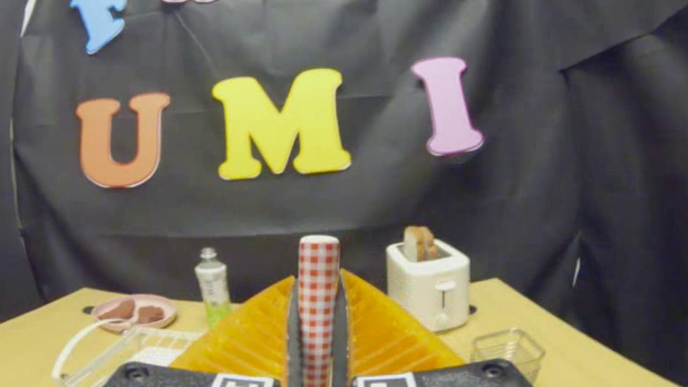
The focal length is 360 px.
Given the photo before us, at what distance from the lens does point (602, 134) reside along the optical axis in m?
0.785

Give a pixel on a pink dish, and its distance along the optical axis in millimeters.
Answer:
(134, 310), 691 millimeters

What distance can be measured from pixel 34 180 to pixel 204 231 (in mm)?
598

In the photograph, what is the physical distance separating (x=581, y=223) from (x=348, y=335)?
1092 mm

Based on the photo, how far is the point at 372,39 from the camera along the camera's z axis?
35.87 inches

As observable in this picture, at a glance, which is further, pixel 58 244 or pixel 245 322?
pixel 58 244

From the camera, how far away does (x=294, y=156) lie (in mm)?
913

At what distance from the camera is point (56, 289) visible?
2.685ft

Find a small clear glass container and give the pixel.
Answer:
(509,350)

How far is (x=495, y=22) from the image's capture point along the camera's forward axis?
890 mm

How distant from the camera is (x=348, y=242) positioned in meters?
0.916

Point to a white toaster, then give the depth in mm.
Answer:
(429,284), 603 mm

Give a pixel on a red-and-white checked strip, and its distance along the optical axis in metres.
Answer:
(318, 306), 0.125 metres

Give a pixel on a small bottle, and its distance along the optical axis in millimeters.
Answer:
(210, 282), 642 millimeters

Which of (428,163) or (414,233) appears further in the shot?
(428,163)

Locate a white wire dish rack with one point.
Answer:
(120, 357)

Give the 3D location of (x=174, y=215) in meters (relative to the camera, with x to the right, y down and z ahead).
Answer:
(-0.443, 0.081, 0.878)

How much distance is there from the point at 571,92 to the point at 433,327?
2.775 ft

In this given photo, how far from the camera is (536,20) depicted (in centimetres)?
89.0

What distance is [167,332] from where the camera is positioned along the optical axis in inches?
21.45

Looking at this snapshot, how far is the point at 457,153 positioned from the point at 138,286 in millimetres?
975

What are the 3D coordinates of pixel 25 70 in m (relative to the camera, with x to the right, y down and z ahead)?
(-1.046, -0.402, 0.752)

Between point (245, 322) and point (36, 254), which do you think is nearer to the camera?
point (245, 322)
